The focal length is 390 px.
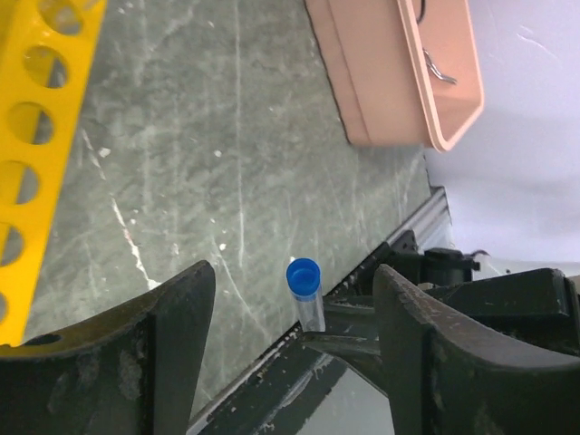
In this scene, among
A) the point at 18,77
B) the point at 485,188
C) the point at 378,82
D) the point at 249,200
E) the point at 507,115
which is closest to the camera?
the point at 18,77

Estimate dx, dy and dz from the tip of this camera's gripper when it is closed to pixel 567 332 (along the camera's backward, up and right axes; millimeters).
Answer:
(-21, -34, 125)

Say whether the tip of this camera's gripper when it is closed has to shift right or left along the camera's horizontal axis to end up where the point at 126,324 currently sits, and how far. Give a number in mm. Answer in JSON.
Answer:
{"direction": "left", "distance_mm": 36}

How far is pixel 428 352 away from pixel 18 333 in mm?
205

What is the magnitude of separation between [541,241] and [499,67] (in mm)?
346

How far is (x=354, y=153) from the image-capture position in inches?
23.02

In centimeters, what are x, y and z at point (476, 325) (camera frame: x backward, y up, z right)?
(-8.3, -2.4, 4.1)

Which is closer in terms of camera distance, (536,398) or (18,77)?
(536,398)

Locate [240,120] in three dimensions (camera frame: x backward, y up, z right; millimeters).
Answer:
(-425, 104, -52)

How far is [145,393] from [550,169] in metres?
0.797

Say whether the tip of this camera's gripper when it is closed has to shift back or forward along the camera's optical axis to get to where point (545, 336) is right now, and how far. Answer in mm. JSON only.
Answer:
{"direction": "forward", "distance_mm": 27}

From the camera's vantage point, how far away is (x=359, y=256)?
0.591 meters

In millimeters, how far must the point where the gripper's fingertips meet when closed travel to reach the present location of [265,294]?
307

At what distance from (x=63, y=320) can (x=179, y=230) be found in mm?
117

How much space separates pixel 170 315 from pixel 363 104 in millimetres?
466

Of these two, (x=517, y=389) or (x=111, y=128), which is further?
(x=111, y=128)

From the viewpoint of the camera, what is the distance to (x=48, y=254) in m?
0.290

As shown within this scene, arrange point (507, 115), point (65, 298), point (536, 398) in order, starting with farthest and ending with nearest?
point (507, 115) → point (65, 298) → point (536, 398)

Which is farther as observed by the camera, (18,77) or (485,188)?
(485,188)

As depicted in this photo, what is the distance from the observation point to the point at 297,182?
1.608ft

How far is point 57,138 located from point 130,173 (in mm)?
122

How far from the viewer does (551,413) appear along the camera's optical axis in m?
0.044

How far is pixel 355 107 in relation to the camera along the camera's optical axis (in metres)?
0.528

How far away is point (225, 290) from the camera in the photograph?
40.6 centimetres

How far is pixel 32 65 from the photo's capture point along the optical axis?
0.209 metres

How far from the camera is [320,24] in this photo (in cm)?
50.1

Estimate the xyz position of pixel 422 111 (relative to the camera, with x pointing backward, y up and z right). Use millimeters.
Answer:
(-455, 126, 157)
